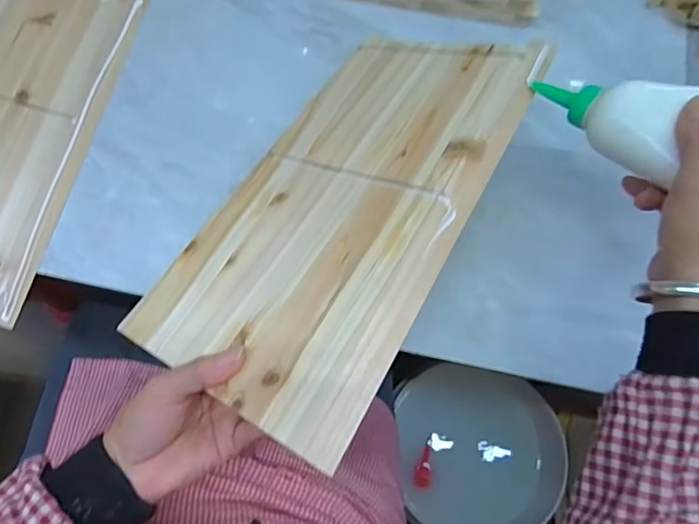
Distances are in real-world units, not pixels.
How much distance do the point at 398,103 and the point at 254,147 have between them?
0.152 meters

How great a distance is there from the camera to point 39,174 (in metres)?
0.461

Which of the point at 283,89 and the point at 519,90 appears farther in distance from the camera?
the point at 283,89

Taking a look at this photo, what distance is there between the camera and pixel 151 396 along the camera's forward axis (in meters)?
0.340

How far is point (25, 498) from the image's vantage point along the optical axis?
0.987 feet

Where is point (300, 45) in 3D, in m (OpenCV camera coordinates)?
(-0.053, -0.228, 0.547)

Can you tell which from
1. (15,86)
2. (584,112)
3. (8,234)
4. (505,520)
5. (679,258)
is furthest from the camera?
(505,520)

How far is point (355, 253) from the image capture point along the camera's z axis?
36.9cm

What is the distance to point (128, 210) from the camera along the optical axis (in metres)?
0.475

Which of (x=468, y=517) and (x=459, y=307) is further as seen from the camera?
(x=468, y=517)

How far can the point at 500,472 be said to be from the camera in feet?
2.430

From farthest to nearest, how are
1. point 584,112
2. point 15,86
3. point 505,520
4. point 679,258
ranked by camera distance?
point 505,520 → point 15,86 → point 584,112 → point 679,258

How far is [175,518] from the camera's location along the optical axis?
1.324ft

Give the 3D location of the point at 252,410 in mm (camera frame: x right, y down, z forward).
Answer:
(-63, 96, 324)

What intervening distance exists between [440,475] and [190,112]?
24.42 inches

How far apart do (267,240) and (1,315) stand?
0.790 ft

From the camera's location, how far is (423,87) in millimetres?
447

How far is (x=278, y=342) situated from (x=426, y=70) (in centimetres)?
27.4

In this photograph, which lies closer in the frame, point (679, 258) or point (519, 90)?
point (679, 258)

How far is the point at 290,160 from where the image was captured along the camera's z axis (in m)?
0.454

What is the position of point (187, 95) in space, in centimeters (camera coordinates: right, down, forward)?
(-16.6, -17.0, 51.9)

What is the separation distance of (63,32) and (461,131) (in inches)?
16.18

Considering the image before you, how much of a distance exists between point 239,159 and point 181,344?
207mm
